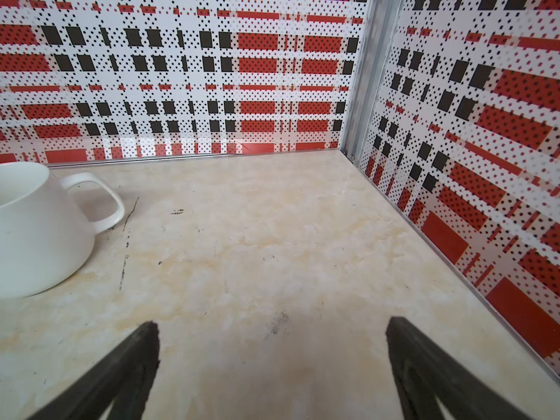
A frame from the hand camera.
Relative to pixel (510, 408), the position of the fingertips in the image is higher.
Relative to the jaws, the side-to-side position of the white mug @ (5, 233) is 20.2 cm left.
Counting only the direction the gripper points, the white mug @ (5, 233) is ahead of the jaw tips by 9.2 cm.
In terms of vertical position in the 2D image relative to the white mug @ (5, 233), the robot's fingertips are further down.
